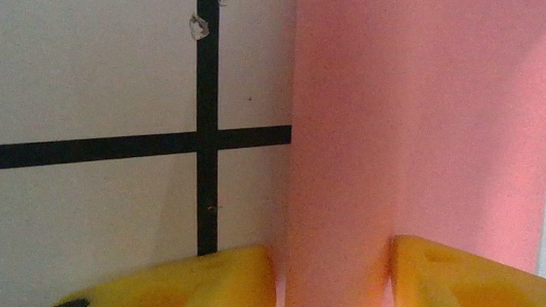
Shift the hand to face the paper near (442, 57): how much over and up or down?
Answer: Right 2.5 centimeters, up 4.2 centimeters.
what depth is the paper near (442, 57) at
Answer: 8.6 centimeters.
